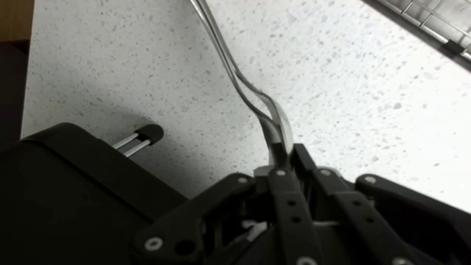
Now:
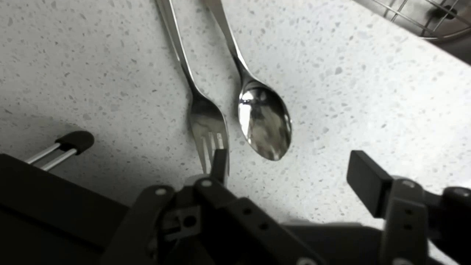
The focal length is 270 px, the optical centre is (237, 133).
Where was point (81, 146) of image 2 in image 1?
[153, 138]
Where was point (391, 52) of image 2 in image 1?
[456, 96]
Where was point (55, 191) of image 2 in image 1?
[135, 176]
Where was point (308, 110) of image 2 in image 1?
[361, 138]
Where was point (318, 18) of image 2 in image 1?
[385, 55]
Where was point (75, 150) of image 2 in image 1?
[149, 141]
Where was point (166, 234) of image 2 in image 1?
on the gripper
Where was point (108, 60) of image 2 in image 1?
[187, 69]
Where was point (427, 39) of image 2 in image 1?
out of view
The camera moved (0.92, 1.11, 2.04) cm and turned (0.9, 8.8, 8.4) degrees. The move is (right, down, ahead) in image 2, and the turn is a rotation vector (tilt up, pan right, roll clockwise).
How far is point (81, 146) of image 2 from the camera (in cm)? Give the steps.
Match in image 1: (153, 138)
Lens distortion: small
Without the rotation = (153, 138) rotated by (-0.9, -8.8, -8.4) degrees = (107, 159)
Parallax in x = 107 - 81 = 26 px
Pixels from centre = 107 - 237 = -130 px
Depth = (focal length · move right - pixels from centre · move ahead) / parallax = (270 · 0.92 - (-130) · 2.04) / 26 = (248.4 - (-265.2)) / 26 = 513.6 / 26 = 19.8 cm
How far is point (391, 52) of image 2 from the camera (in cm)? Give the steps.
Match in image 1: (456, 96)
Lens distortion: small
Without the rotation = (456, 96) rotated by (-0.9, -8.8, -8.4) degrees = (388, 78)
Parallax in y = 78 - 52 = 26 px
Pixels from centre = 78 - 133 = -55 px
Depth = (focal length · move down - pixels from centre · move ahead) / parallax = (270 · 1.11 - (-55) · 2.04) / 26 = (299.7 - (-112.2)) / 26 = 411.9 / 26 = 15.8 cm
